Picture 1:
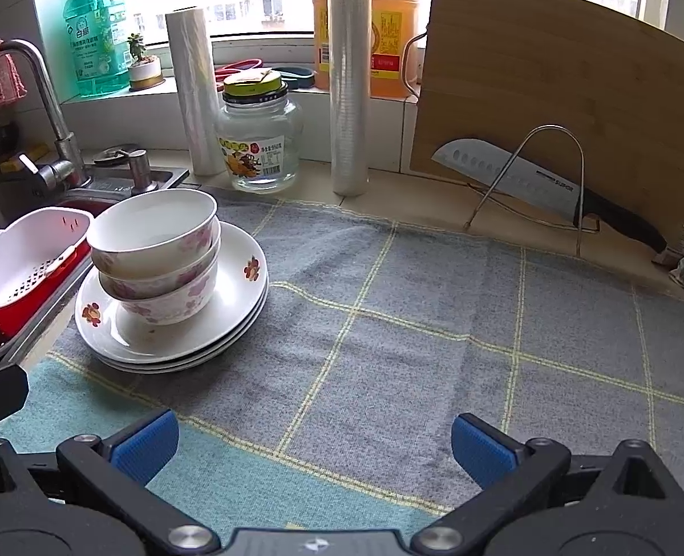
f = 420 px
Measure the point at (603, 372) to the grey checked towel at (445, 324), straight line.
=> 16.1 cm
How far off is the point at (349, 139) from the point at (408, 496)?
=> 39.0 cm
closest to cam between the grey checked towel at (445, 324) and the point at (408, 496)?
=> The point at (408, 496)
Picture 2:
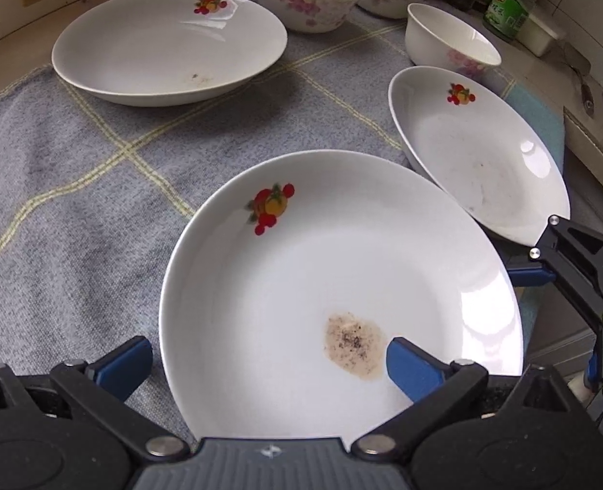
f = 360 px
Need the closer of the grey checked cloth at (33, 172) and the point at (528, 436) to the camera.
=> The point at (528, 436)
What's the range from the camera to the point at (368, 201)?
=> 20.1 cm
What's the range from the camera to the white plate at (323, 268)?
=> 18.5 cm
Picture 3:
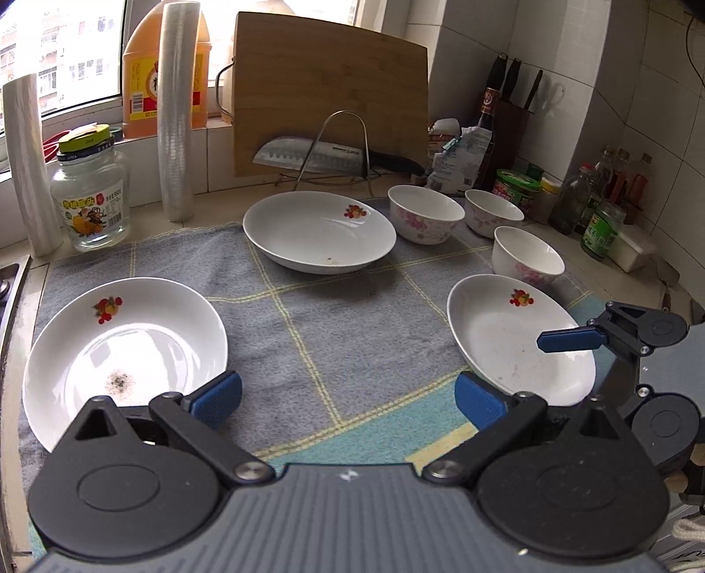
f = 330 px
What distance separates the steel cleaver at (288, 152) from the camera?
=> 42.1 cm
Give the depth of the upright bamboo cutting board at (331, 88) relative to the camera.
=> 41.9 cm
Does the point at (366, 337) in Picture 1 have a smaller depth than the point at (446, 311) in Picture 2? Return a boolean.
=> False
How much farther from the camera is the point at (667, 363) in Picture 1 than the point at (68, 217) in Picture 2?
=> 17.5 cm
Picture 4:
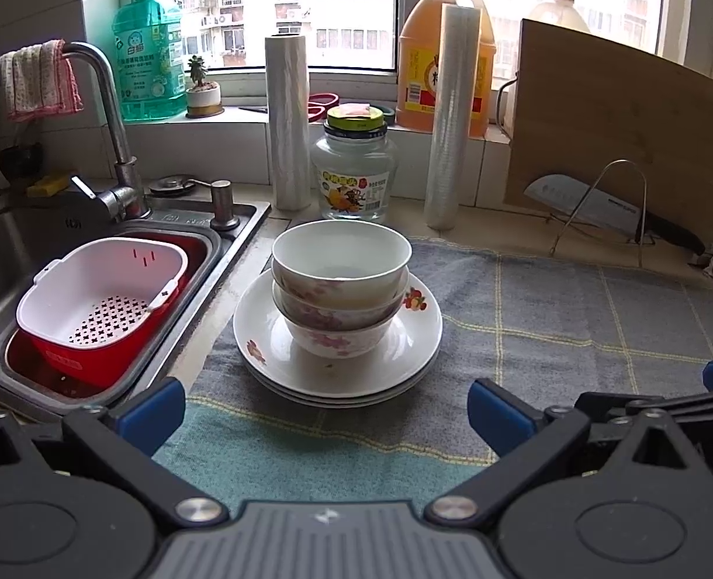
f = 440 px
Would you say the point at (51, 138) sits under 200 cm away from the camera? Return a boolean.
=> True
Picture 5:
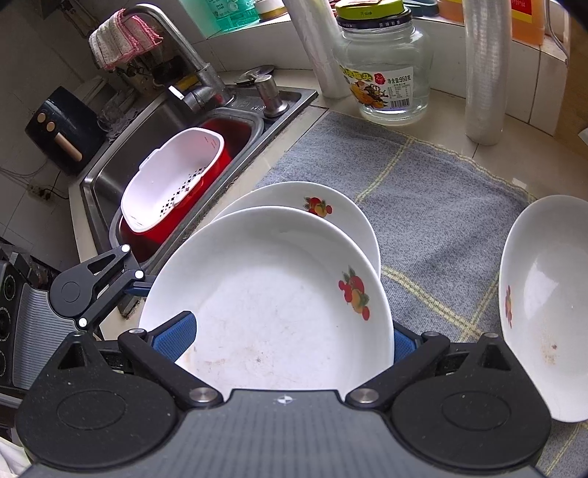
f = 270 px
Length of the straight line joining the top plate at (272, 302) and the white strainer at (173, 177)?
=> 43.2 cm
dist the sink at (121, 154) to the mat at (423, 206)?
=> 81.6 cm
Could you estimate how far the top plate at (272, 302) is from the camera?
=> 16.7 cm
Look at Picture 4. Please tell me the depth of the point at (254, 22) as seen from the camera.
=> 65.0 cm
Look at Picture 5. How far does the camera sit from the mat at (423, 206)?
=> 22.1 cm
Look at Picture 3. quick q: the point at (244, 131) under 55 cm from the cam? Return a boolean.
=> True
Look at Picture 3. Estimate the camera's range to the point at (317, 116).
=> 42.6 cm
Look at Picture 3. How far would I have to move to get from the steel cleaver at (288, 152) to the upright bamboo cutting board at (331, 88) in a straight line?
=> 12.3 cm
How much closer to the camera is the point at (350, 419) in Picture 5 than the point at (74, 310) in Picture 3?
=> 16.6 cm
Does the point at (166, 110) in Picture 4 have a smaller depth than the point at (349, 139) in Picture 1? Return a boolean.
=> False
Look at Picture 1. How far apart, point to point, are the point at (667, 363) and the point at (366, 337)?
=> 31.8 cm
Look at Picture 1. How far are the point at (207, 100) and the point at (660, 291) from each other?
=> 63.0 cm
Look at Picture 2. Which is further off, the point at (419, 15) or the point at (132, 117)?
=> The point at (419, 15)
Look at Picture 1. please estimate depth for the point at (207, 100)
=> 51.8 cm
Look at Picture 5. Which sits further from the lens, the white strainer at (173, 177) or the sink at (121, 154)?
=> The sink
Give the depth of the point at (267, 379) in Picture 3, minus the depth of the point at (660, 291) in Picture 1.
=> -17.1 cm
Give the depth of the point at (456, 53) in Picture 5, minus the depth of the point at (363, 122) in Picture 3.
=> -25.7 cm
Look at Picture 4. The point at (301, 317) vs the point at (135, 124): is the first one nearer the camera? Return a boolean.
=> True
